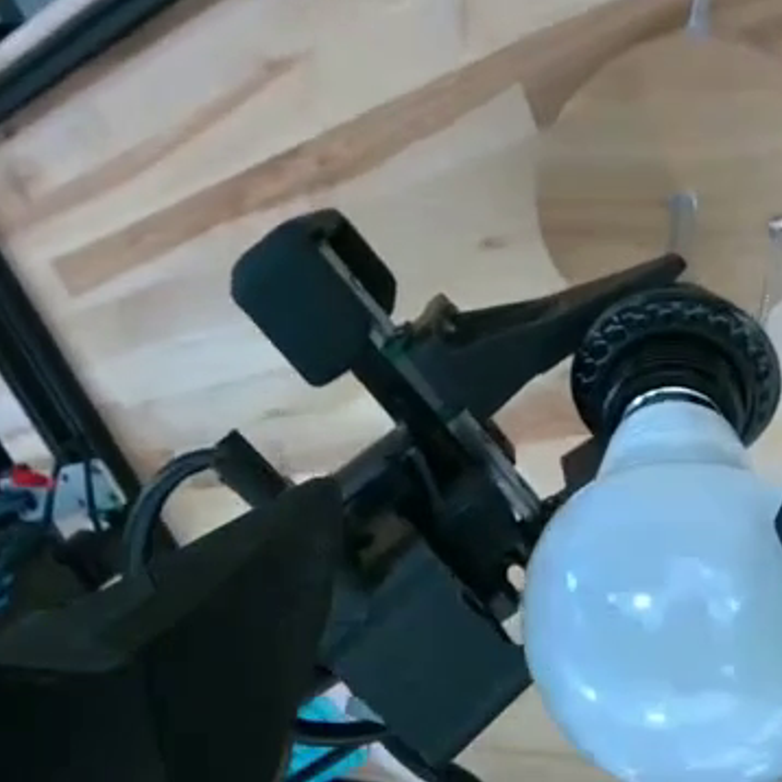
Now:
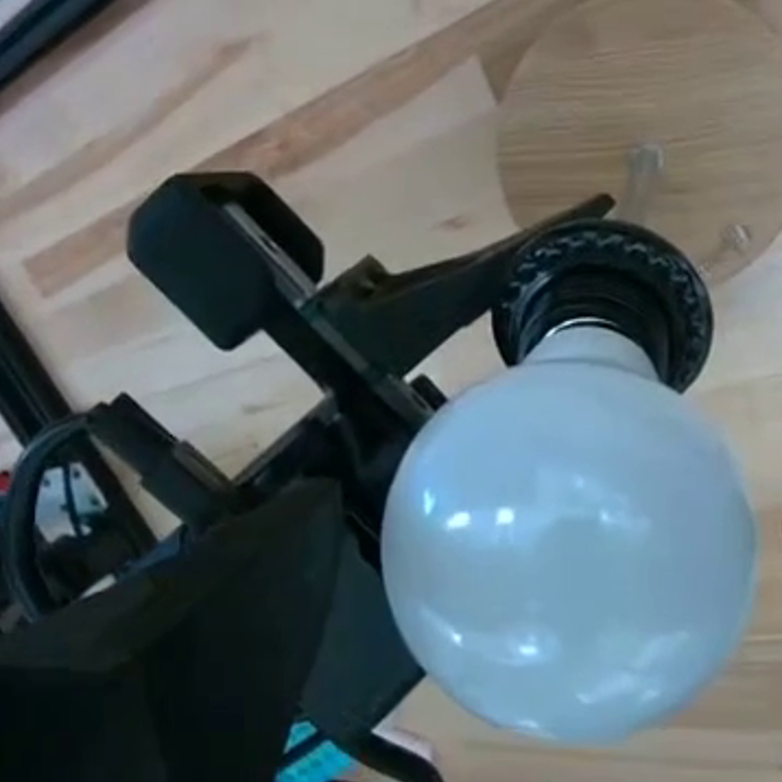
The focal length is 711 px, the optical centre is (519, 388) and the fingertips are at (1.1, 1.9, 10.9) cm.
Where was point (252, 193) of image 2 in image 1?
[339, 232]
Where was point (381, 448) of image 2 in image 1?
[456, 485]
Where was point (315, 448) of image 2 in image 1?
[401, 485]
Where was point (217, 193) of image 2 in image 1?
[318, 236]
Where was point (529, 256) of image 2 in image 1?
[616, 318]
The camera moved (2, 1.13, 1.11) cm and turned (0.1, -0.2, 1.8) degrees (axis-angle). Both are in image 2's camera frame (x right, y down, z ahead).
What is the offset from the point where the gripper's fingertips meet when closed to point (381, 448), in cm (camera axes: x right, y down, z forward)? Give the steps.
Match in image 1: (456, 485)
Lens distortion: small
Without the rotation = (456, 485) rotated by (-0.1, 0.2, -1.8) degrees = (462, 488)
Disparity in x = 462 - 381 = 81 px
Pixels from centre = 462 - 519 = -57 px
Depth = (focal length * move right - pixels from centre * move ahead) / disparity = (711 * 2 - (-57) * 1.11) / 81 = (1422 - (-63.27)) / 81 = 1485.27 / 81 = 18.3 cm
Right of the camera = (x - centre x) * depth / focal length = (381 - 519) * 18.3 / 711 = -3.6 cm
Down from the camera = (y - centre y) * depth / focal length = (448 - 388) * 18.3 / 711 = 1.5 cm
From the fingertips = (right, down, depth) - fingertips = (-3.6, 1.5, 18.3) - (1.1, 1.9, 10.9) = (-4.7, -0.4, 7.4) cm
Is that point where the fingertips would close? no
